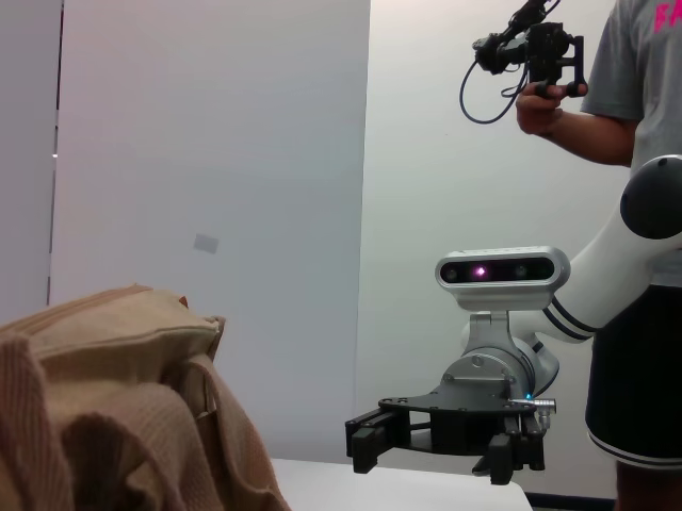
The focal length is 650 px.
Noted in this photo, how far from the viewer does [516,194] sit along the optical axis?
2304 mm

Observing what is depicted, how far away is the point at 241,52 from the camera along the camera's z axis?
92.9cm

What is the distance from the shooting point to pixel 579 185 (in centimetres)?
229.9

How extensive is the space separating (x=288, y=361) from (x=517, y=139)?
1.62 meters

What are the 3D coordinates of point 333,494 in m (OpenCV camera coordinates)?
(-0.001, 0.278, 0.768)

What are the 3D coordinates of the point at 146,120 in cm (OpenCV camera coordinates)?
(-26.8, -19.8, 93.6)

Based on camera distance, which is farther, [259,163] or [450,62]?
[450,62]

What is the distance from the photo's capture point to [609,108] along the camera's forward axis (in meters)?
1.26

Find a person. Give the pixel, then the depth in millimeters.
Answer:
[629, 160], 1274 millimeters

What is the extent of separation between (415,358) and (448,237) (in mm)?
453

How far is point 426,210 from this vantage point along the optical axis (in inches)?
91.26

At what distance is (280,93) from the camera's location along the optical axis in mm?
934

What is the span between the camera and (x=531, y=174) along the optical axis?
2298 millimetres

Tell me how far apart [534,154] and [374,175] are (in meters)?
0.56

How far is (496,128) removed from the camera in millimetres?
2290

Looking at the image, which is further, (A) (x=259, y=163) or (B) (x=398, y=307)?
(B) (x=398, y=307)

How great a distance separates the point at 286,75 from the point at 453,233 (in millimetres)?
1483
